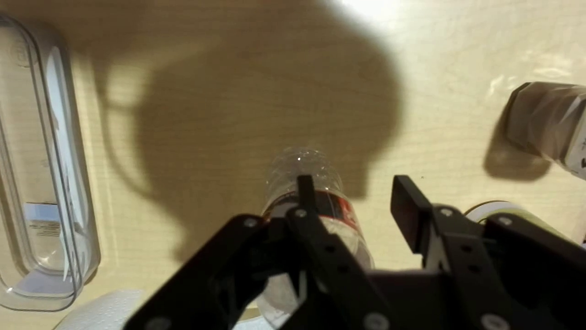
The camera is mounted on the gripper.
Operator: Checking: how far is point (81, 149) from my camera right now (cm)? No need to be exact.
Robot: roughly 31 cm
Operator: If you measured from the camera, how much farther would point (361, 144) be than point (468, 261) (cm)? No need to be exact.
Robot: roughly 22 cm
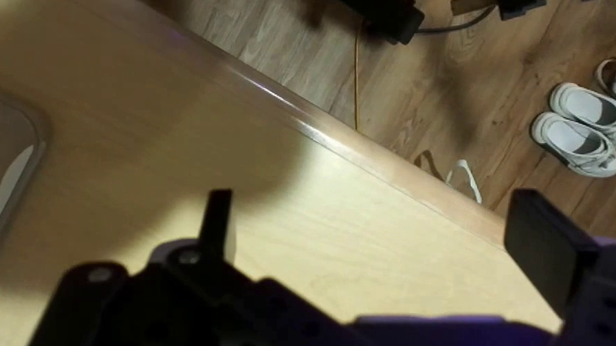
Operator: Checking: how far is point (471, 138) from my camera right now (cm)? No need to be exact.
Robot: roughly 129 cm
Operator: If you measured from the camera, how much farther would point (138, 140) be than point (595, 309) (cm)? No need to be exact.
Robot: roughly 31 cm
